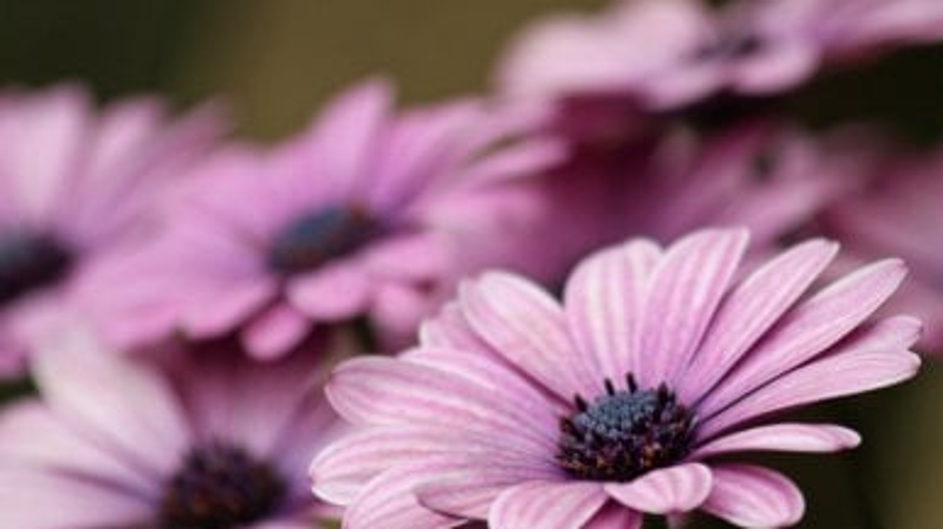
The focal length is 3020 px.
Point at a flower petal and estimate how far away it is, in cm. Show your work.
Pixel: (685, 301)
Edge pixels: (642, 383), (729, 230)
Apparent size = √((729 - 642)² + (383 - 230)²) = 176 px
Real size ≈ 1.9 cm
Depth = focal length × real size / apparent size = 3020 × 1.9 / 176 = 32.6 cm
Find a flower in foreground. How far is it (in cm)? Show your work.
Pixel: (610, 401)
Edge pixels: (317, 479), (912, 323)
Apparent size = √((912 - 317)² + (479 - 323)²) = 615 px
Real size ≈ 6.2 cm
Depth = focal length × real size / apparent size = 3020 × 6.2 / 615 = 30.4 cm
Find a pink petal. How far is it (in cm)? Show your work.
Pixel: (783, 440)
Edge pixels: (695, 452), (858, 435)
Apparent size = √((858 - 695)² + (452 - 435)²) = 164 px
Real size ≈ 1.5 cm
Depth = focal length × real size / apparent size = 3020 × 1.5 / 164 = 27.6 cm
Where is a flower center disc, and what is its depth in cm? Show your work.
Pixel: (625, 435)
Edge pixels: (556, 454), (693, 418)
Apparent size = √((693 - 556)² + (454 - 418)²) = 142 px
Real size ≈ 1.4 cm
Depth = focal length × real size / apparent size = 3020 × 1.4 / 142 = 29.8 cm
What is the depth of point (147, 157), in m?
0.42
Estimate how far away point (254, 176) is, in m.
0.39
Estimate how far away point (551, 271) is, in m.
0.39
